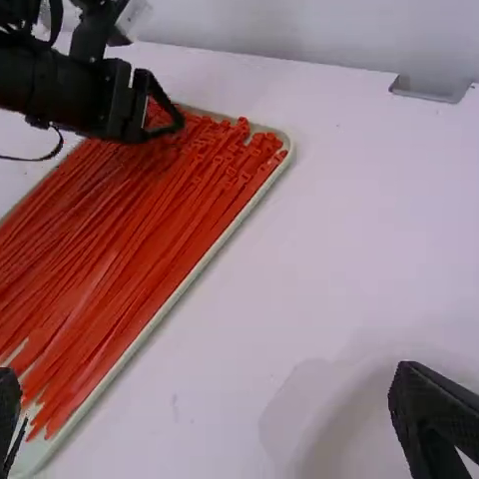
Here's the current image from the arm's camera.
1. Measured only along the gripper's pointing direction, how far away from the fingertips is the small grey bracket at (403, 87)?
Still 0.342 meters.
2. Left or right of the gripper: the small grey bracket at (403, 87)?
The answer is right.
